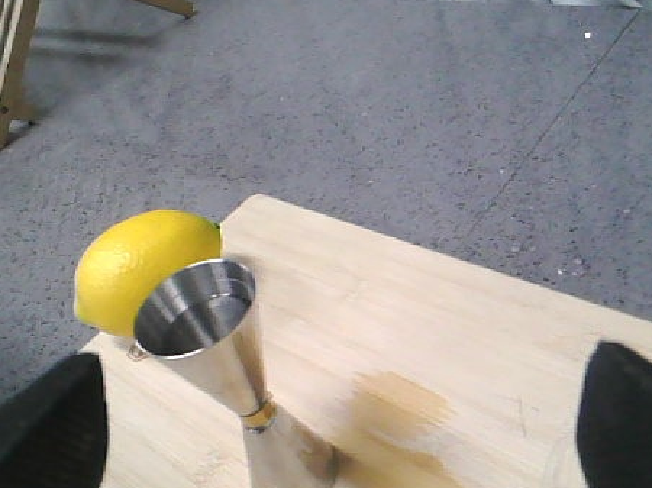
Q1. Could the gripper sweep through the whole left half of the photo and hit the shiny steel hourglass cup at (x=196, y=325)?
A1. Yes

Q2. If the shiny steel hourglass cup at (x=196, y=325) slid sideways at a constant speed, which way, left or right, would get it out of the photo later?
A2. Right

